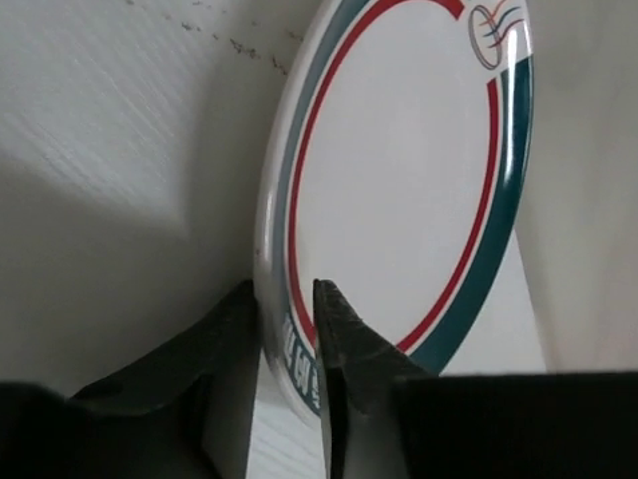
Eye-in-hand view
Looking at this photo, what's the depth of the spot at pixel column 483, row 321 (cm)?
31.3 cm
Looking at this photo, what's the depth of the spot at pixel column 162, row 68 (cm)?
10.7 cm
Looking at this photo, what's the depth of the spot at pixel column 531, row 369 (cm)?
45.4 cm
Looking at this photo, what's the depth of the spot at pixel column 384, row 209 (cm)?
17.8 cm
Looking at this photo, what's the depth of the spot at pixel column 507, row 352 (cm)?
37.4 cm
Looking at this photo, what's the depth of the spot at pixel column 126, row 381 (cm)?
7.7 cm
